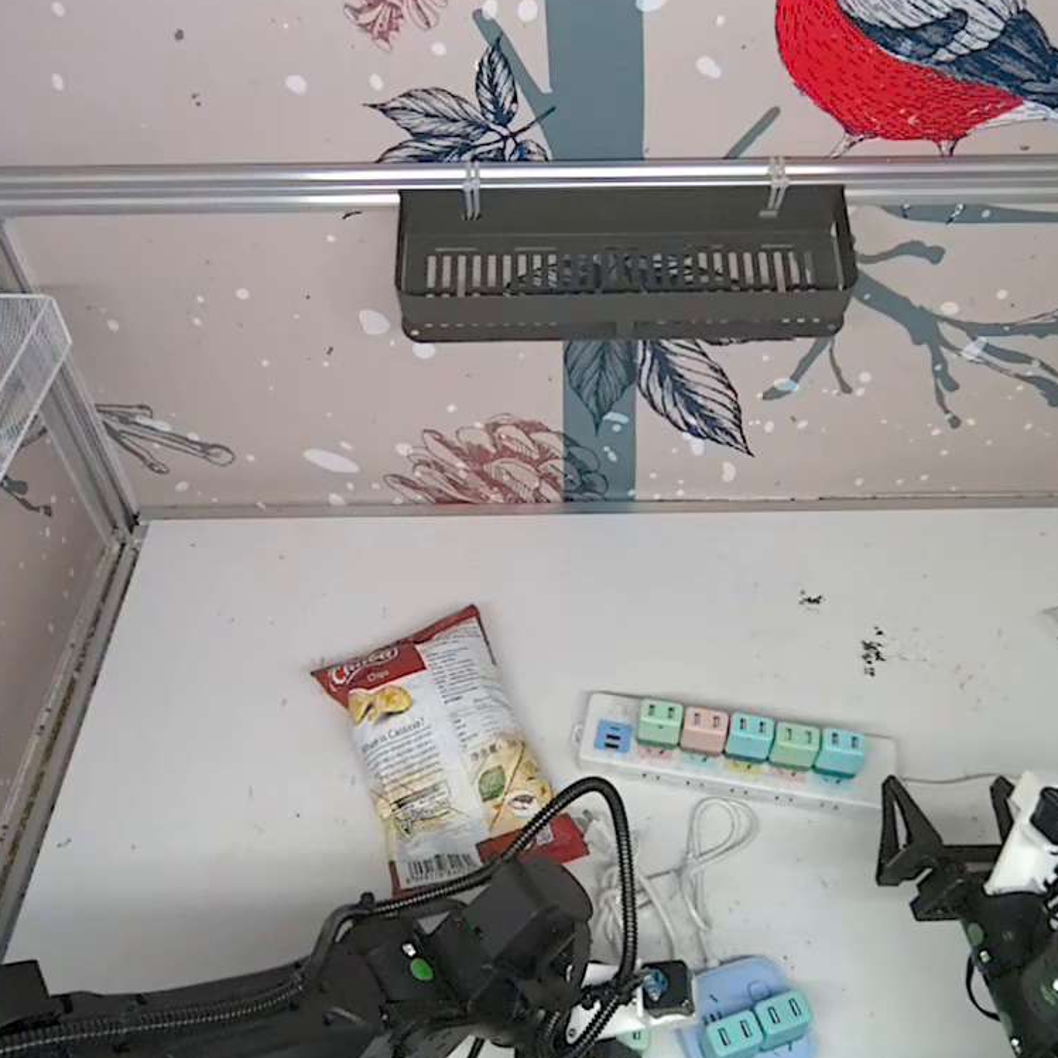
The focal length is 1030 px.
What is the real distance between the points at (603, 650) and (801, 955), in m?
0.363
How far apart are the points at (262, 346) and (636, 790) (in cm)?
61.6
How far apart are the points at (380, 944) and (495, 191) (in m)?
0.673
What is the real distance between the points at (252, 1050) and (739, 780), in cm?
56.4
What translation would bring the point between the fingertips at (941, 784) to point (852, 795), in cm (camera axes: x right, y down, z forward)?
-2.7, 3.8, 14.9
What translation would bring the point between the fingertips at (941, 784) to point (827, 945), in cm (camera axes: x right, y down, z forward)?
-6.6, 15.7, 9.0
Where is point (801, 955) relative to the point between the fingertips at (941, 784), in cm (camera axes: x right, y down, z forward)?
-9.0, 16.3, 8.3
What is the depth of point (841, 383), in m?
1.158
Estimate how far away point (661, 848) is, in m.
0.955
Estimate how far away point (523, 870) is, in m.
0.649
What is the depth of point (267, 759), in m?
1.023
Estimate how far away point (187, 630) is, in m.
1.119
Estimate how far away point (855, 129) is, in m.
0.942
